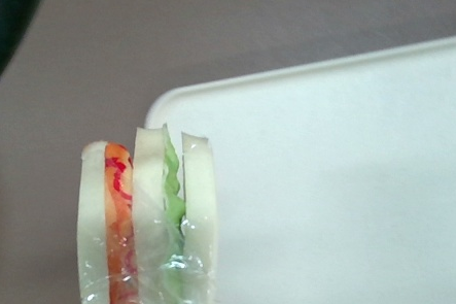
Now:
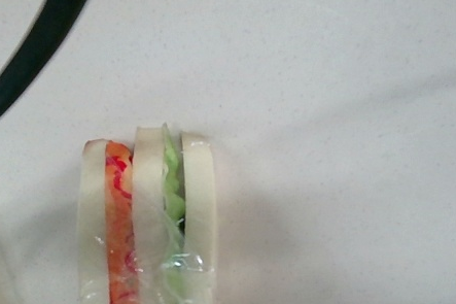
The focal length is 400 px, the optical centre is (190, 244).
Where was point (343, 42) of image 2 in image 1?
[375, 170]
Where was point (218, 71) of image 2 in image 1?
[314, 178]
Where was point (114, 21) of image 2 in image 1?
[265, 151]
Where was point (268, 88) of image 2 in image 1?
[338, 188]
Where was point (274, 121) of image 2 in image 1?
[339, 203]
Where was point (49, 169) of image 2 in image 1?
[218, 219]
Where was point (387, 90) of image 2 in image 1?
[395, 193]
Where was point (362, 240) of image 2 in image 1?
[380, 264]
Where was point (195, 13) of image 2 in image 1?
[305, 151]
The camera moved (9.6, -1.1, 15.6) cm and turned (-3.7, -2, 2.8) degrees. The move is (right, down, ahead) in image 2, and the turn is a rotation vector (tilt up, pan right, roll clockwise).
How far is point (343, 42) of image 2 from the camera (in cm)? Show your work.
In image 1: (375, 170)
Lens distortion: small
With the camera's turn undone = (375, 170) rotated by (3.7, 2, -2.8) degrees = (391, 132)
Disparity in y = 132 - 42 = 90 px
Pixels from centre = 132 - 244 = -112 px
Depth = (focal length · move down - pixels from centre · move ahead) / disparity = (400 · (-1.1) - (-112) · 15.6) / 90 = (-440 - (-1747.2)) / 90 = 1307.2 / 90 = 14.5 cm
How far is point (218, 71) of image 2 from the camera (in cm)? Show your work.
In image 1: (314, 178)
Lens distortion: small
With the camera's turn undone = (314, 178) rotated by (3.7, 2, -2.8) degrees = (327, 144)
Disparity in x = 327 - 218 = 109 px
Pixels from centre = 327 - 190 = 137 px
Depth = (focal length · move right - pixels from centre · move ahead) / disparity = (400 · 9.6 - 137 · 15.6) / 109 = (3840 - 2137.2) / 109 = 1702.8 / 109 = 15.6 cm
